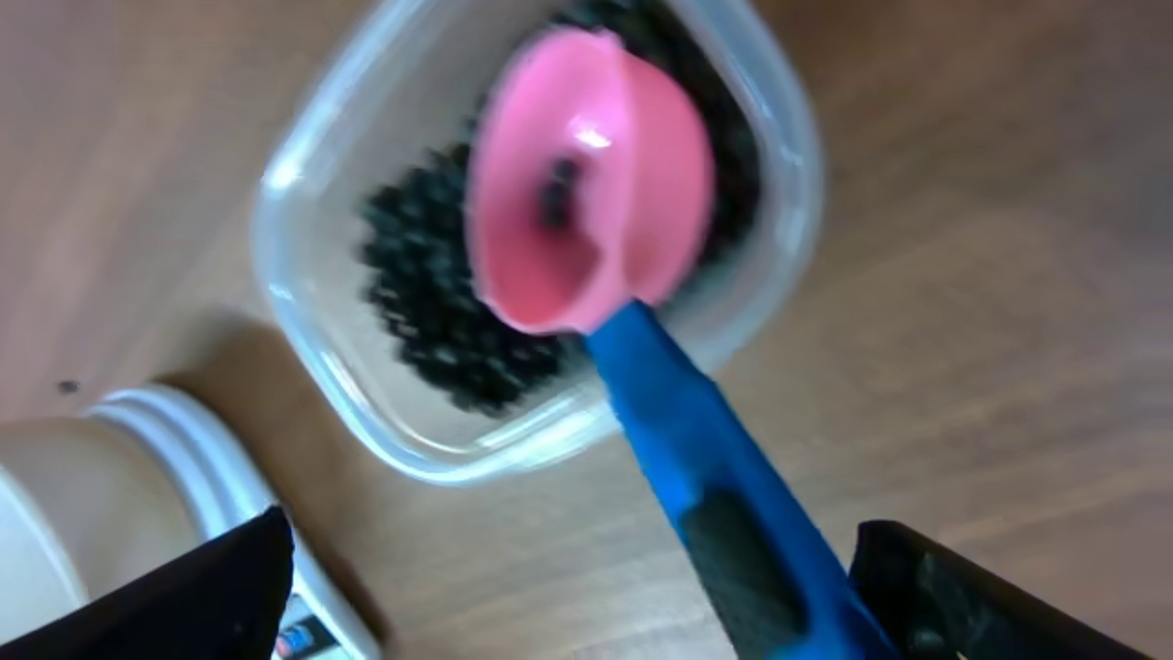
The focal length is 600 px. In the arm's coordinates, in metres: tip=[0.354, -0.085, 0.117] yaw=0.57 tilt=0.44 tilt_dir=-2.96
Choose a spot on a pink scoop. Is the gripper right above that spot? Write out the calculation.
Pink scoop: pixel (587, 193)
Spot straight below the gripper: (728, 340)
Gap right in the picture ~ -0.032 m
Gap up in the picture ~ 0.052 m
Picture right, in the arm's axes = (cos(yaw), sin(yaw)) = (cos(0.57), sin(0.57)) = (0.842, 0.540)
Picture up, in the arm's axes = (-sin(yaw), cos(yaw)) = (-0.540, 0.842)
Move = gap right * picture right + gap up * picture up = -0.032 * (0.842, 0.540) + 0.052 * (-0.540, 0.842) = (-0.055, 0.027) m
Goal = tip + move = (0.354, -0.085) + (-0.055, 0.027) = (0.299, -0.058) m
Length of the move = sqrt((-0.055)**2 + 0.027**2) = 0.061 m
Lined up (within 0.02 m)? 0.061 >= 0.02, so no
